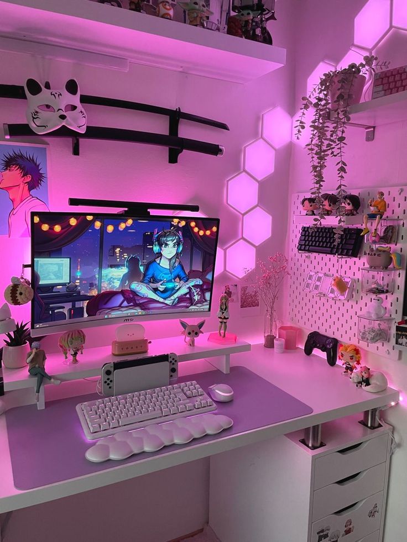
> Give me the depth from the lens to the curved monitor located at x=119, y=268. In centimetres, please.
Roughly 190.6 cm from the viewpoint.
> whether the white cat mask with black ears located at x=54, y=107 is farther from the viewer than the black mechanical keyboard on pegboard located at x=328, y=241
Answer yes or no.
No.
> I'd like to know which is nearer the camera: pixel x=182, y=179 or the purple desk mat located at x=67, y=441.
That's the purple desk mat located at x=67, y=441.
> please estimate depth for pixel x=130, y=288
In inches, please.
It's 76.5 in away.
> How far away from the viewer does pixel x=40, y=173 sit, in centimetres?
189.0 cm or so.
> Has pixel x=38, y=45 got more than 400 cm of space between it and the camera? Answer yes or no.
No.
